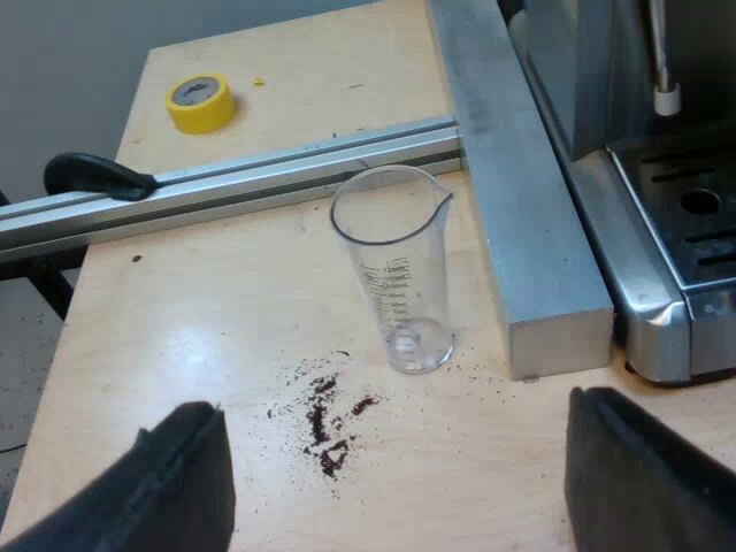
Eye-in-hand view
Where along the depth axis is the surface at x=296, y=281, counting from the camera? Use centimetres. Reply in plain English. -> Approximately 45.6 centimeters.
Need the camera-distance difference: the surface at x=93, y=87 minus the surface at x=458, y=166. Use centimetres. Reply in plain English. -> The surface at x=93, y=87 is farther by 28.1 centimeters.
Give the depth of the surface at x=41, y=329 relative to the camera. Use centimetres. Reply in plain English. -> 144.9 centimeters, roughly.
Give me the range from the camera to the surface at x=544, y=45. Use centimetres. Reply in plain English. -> Its depth is about 43.5 centimeters.
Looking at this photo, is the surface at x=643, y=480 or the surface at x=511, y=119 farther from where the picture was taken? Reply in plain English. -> That's the surface at x=511, y=119.
